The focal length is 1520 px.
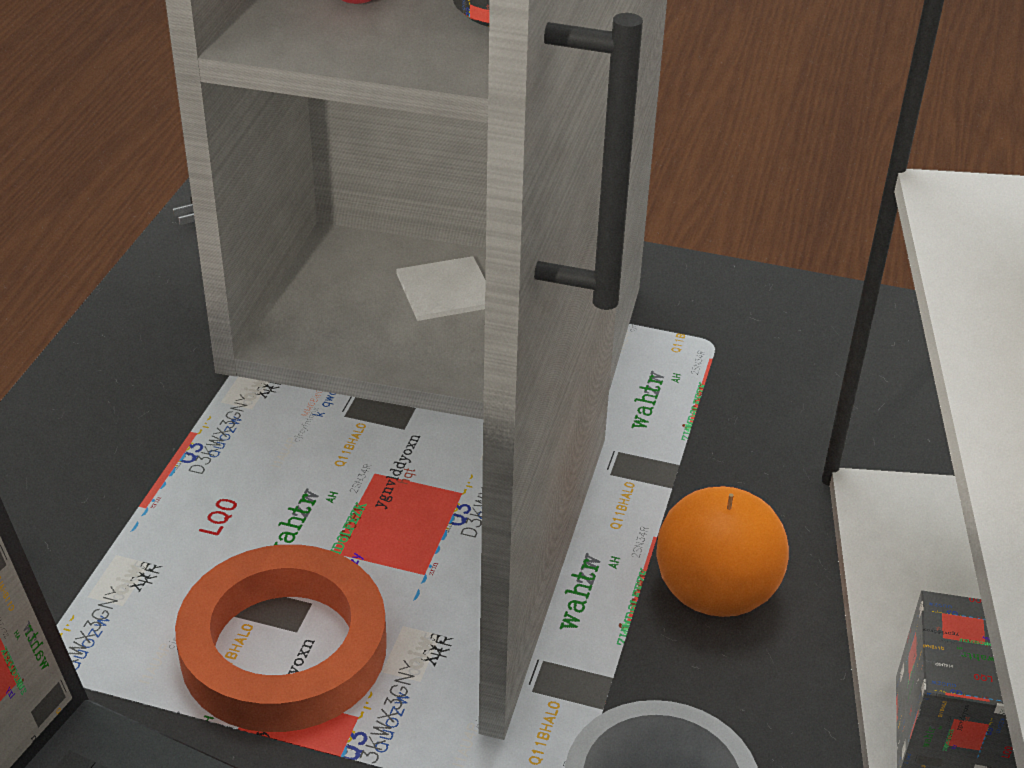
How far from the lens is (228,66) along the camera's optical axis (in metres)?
0.862

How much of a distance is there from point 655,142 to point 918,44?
176.9cm

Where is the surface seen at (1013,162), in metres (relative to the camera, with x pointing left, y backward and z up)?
(-0.822, -2.487, 0.363)

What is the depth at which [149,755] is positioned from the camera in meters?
0.769

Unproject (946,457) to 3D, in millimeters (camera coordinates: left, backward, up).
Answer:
(-278, -971, -47)

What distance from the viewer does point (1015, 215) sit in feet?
2.535

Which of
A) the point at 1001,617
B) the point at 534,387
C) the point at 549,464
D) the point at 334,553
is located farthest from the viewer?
the point at 334,553

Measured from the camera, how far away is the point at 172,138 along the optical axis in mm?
2482

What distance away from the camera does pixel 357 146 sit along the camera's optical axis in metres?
1.079

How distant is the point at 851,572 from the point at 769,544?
7.7 cm

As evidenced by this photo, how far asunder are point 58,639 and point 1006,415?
0.472m

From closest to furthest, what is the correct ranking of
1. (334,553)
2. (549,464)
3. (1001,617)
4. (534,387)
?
(1001,617)
(534,387)
(549,464)
(334,553)

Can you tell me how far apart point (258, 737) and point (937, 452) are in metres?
0.466

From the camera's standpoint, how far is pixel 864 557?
2.909 feet

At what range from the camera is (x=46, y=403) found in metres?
0.991

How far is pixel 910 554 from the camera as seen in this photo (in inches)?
35.01

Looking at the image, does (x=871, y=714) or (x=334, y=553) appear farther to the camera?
(x=334, y=553)

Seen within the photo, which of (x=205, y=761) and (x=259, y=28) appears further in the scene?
(x=259, y=28)

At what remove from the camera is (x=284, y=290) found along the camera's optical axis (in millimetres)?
1064

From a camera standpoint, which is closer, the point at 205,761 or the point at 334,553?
the point at 205,761

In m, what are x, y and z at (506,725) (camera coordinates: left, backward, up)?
(0.003, -0.789, -0.178)

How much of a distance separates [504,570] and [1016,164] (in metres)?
2.008

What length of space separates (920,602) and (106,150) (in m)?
1.949
